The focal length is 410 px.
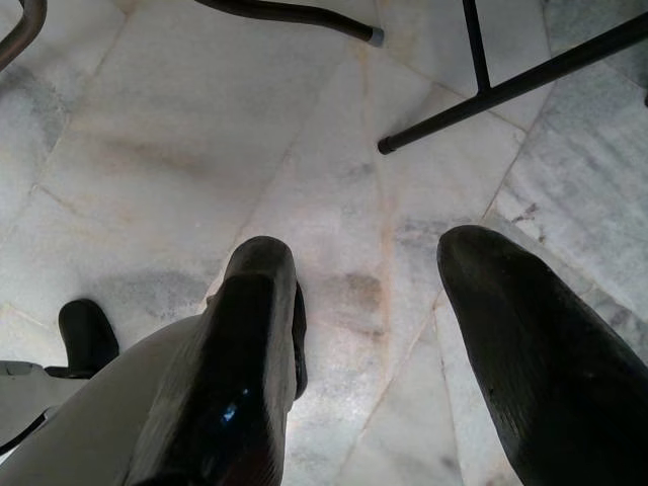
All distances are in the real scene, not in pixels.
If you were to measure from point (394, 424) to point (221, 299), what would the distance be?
0.656m

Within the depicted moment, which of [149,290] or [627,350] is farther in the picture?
[149,290]

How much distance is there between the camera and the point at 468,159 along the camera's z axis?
65.0 centimetres

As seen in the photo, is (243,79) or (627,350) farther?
(243,79)

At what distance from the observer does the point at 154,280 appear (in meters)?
0.645

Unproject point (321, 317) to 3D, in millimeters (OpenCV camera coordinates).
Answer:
(-6, 127, 649)

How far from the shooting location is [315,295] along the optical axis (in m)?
0.649

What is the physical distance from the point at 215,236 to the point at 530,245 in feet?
1.657

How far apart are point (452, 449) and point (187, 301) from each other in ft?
1.592

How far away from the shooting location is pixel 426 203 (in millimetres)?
649

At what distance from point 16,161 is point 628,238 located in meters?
0.990

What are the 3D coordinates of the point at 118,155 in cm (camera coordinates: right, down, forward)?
(-32.8, -13.1, 64.4)

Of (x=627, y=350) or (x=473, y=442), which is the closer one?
(x=627, y=350)

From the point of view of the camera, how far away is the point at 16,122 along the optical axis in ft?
2.108

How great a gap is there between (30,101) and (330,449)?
73.2 cm

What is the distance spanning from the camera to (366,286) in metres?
0.649

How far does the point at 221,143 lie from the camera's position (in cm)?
64.5

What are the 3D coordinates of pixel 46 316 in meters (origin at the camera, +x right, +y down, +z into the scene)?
(-0.445, 0.125, 0.644)

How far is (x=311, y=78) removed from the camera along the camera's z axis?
25.39 inches

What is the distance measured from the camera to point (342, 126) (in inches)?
25.43

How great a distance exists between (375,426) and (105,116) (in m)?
0.656
